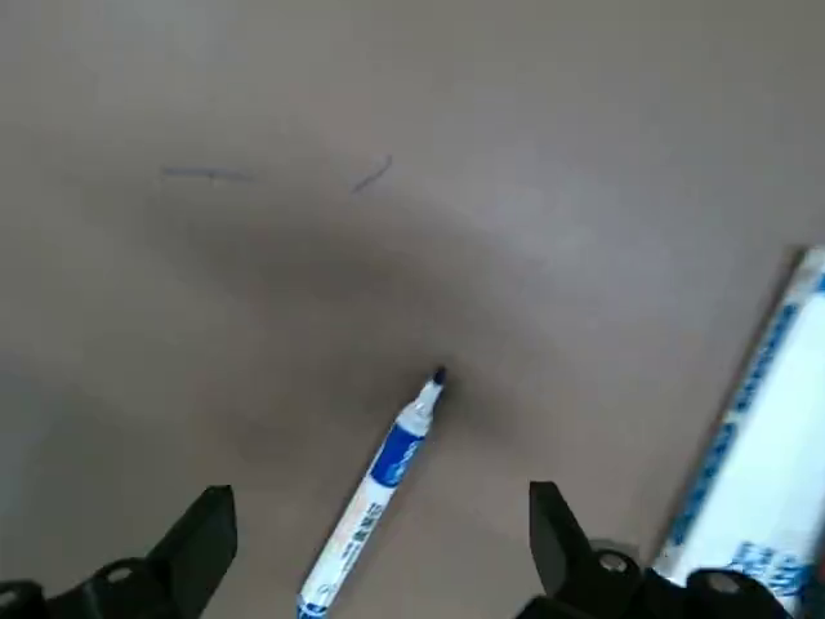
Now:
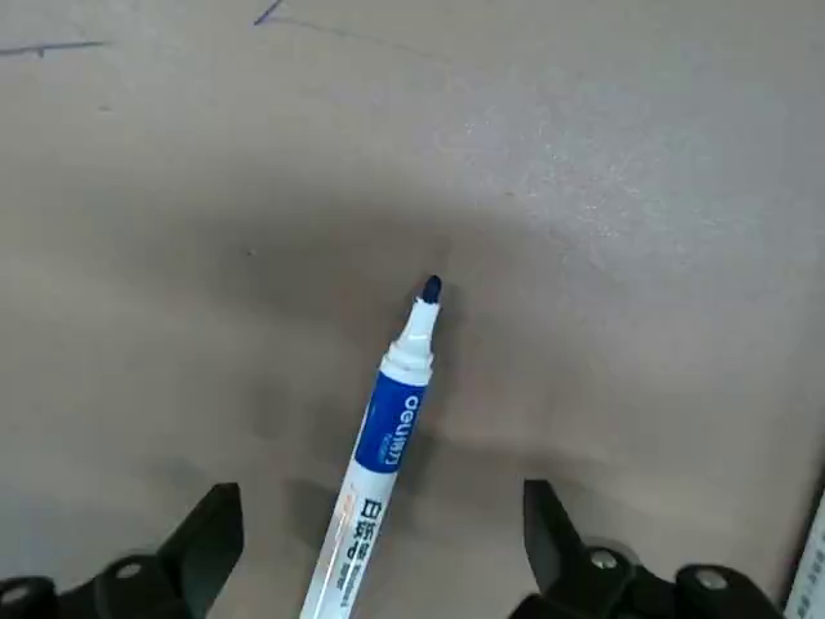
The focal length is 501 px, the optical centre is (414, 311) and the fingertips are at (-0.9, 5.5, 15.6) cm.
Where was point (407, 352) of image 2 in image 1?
[416, 413]
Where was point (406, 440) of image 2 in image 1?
[406, 468]
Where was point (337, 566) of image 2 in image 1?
[342, 545]
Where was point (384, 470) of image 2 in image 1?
[388, 485]
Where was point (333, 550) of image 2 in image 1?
[341, 534]
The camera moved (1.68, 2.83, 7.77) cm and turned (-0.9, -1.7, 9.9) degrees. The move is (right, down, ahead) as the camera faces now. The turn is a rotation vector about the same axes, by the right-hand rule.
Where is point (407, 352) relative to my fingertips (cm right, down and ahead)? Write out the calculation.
In image 1: (416, 413)
Lens distortion: small
Corrected for the turn = (416, 413) rotated by (0.9, 1.7, -9.9) degrees = (448, 402)
Disparity in y = 402 - 352 = 50 px
Pixels from centre = 402 - 311 = 91 px
Depth = (focal length * move down - pixels from centre * move ahead) / disparity = (501 * 2.83 - 91 * 7.77) / 50 = (1417.83 - 707.07) / 50 = 710.76 / 50 = 14.2 cm
Right of the camera = (x - centre x) * depth / focal length = (407 - 414) * 14.2 / 501 = -0.2 cm
Down from the camera = (y - centre y) * depth / focal length = (352 - 311) * 14.2 / 501 = 1.2 cm
From the fingertips = (right, down, depth) - fingertips = (-0.2, 1.2, 14.2) - (-0.9, 5.5, 15.6) = (0.7, -4.3, -1.4) cm
Would the fingertips close on that exact spot? no
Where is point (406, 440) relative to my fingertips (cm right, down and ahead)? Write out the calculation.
In image 1: (406, 468)
Lens distortion: small
Corrected for the turn = (406, 468) rotated by (0.9, 1.7, -9.9) degrees = (447, 457)
Disparity in x = 447 - 406 = 41 px
Pixels from centre = 447 - 414 = 33 px
Depth = (focal length * move right - pixels from centre * move ahead) / disparity = (501 * 1.68 - 33 * 7.77) / 41 = (841.68 - 256.41) / 41 = 585.27 / 41 = 14.3 cm
Right of the camera = (x - centre x) * depth / focal length = (406 - 414) * 14.3 / 501 = -0.2 cm
Down from the camera = (y - centre y) * depth / focal length = (440 - 311) * 14.3 / 501 = 3.7 cm
From the fingertips = (right, down, depth) - fingertips = (-0.2, 3.7, 14.3) - (-0.9, 5.5, 15.6) = (0.7, -1.8, -1.3) cm
Would the fingertips close on that exact spot? no
